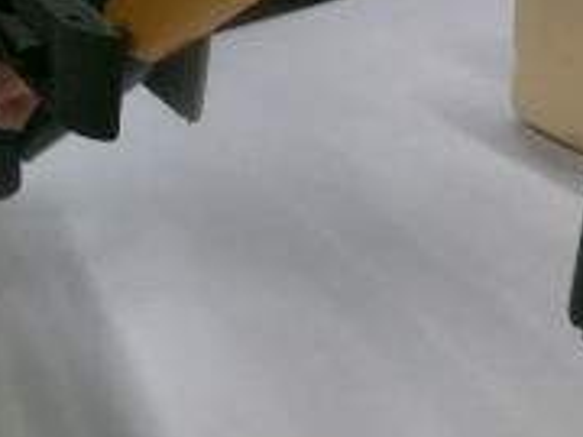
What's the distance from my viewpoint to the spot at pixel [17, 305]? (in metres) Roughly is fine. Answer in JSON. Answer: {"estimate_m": 0.29}
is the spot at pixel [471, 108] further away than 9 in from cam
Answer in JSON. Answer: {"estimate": true}
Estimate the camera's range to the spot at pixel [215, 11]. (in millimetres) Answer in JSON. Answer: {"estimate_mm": 112}
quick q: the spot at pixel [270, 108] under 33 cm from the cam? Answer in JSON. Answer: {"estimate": false}
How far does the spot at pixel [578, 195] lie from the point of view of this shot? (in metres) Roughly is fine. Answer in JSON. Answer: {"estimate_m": 0.32}
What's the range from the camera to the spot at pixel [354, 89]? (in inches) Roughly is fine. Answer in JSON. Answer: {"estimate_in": 17}
